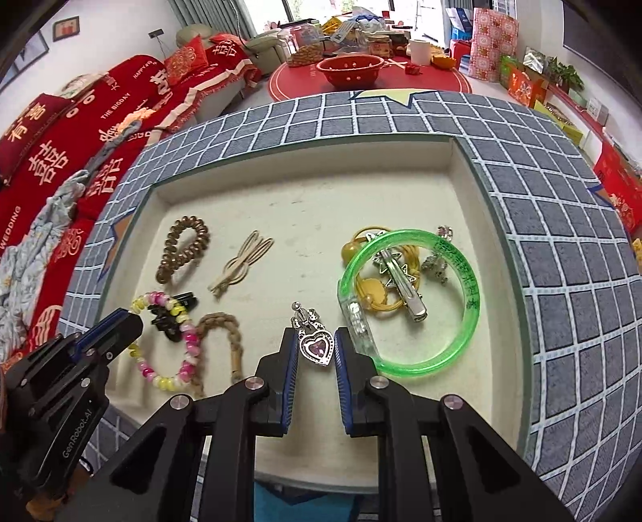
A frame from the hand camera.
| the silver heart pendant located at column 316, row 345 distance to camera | 5.0 inches |
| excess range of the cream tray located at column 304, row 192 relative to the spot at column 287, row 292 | 1.4 inches |
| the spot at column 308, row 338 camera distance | 5.1 inches |
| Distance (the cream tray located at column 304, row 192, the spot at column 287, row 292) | 3.3 inches |
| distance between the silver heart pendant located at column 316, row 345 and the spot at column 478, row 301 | 3.6 inches |
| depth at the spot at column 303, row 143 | 6.8 inches |
